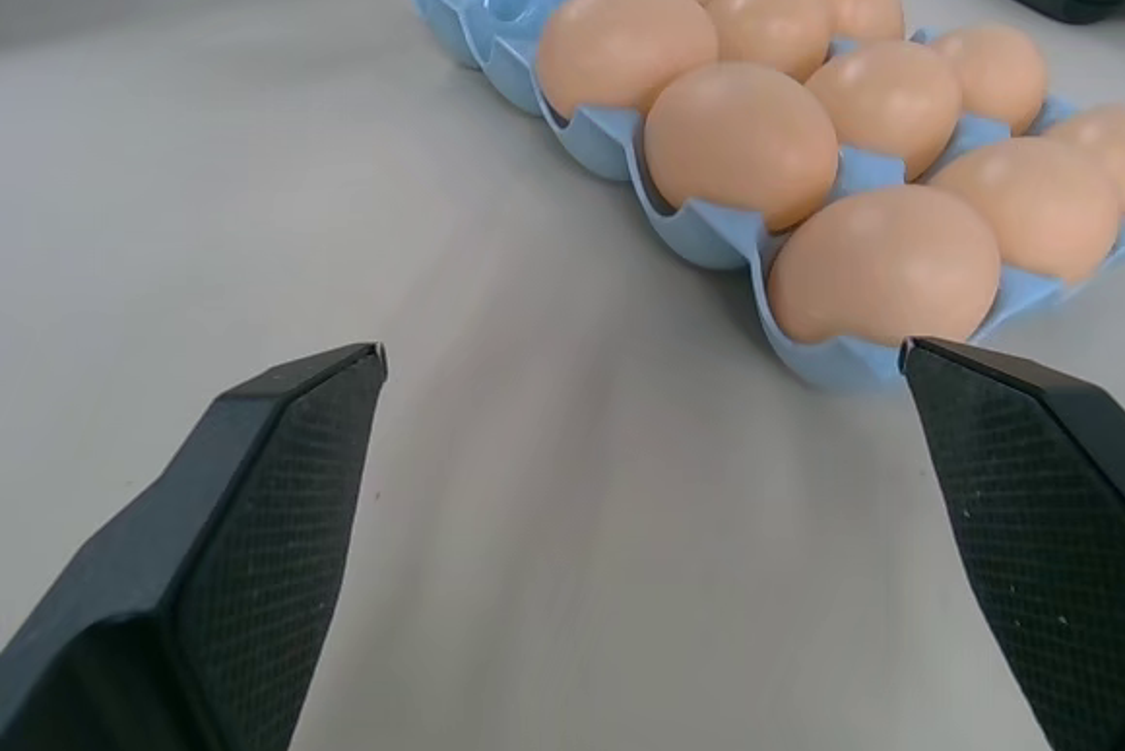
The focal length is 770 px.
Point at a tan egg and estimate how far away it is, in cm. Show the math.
Position in the image: (739, 138)
Edges: (649, 118), (837, 166)
Size in pixels = sqrt((837 - 649)^2 + (166 - 118)^2) = 194 px
Physical size ≈ 4.6 cm
Distance = focal length * physical size / size in pixels = 770 * 4.6 / 194 = 18.3 cm
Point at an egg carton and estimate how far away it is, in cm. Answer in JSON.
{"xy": [489, 18], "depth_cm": 25.4}
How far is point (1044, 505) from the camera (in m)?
0.072
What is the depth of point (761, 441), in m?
0.159
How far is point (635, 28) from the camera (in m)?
0.198
